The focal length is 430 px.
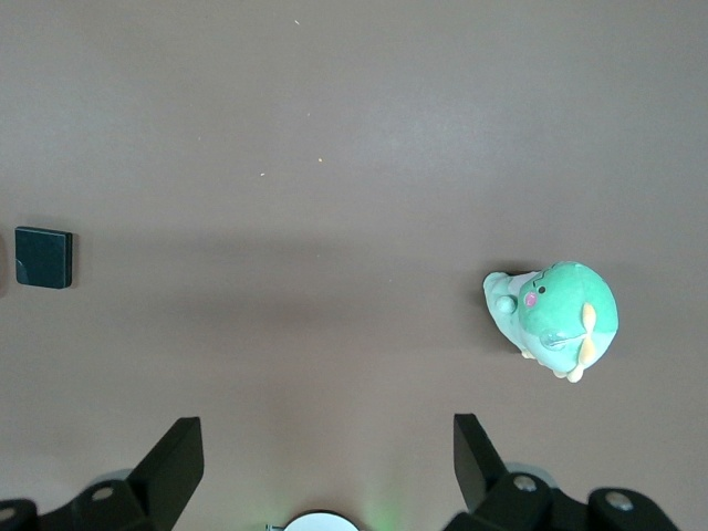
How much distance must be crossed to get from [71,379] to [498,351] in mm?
663

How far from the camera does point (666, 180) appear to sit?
590 millimetres

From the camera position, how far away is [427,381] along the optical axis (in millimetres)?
655

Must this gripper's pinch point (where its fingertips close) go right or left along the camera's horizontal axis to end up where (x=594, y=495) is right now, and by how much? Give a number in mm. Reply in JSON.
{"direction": "right", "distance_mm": 66}

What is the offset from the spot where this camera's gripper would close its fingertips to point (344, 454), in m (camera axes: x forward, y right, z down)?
(0.519, -0.008, 0.240)

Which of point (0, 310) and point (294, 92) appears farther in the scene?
point (0, 310)

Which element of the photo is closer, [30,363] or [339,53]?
[339,53]

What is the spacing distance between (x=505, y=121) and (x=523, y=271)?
212 millimetres

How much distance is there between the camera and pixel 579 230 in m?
0.605

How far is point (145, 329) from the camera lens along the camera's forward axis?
2.121 feet

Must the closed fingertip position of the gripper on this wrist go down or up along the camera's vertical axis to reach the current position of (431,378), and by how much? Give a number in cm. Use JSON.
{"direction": "down", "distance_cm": 11.1}

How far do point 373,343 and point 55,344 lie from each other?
0.489 m

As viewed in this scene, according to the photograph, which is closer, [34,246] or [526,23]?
[526,23]

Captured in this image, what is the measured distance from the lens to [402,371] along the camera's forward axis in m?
0.652

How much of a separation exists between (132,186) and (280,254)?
0.756 feet

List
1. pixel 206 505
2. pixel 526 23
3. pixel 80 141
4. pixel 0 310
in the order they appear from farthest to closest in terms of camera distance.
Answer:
pixel 206 505 → pixel 0 310 → pixel 80 141 → pixel 526 23

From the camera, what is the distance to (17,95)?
582 mm

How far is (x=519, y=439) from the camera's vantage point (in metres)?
0.673

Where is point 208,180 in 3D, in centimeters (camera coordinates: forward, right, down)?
(60.0, -20.8, -12.2)

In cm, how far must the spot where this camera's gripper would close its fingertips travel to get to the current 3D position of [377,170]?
47.3

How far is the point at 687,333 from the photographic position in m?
0.633

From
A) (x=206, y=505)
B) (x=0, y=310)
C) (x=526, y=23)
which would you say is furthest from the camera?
(x=206, y=505)

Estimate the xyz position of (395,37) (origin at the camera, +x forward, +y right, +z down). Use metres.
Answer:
(0.559, 0.051, -0.302)

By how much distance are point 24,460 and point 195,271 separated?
17.38 inches

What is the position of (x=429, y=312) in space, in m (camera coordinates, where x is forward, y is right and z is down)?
(0.633, 0.108, 0.067)

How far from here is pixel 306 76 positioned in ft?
1.873

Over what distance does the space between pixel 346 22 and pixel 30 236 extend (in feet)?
1.745
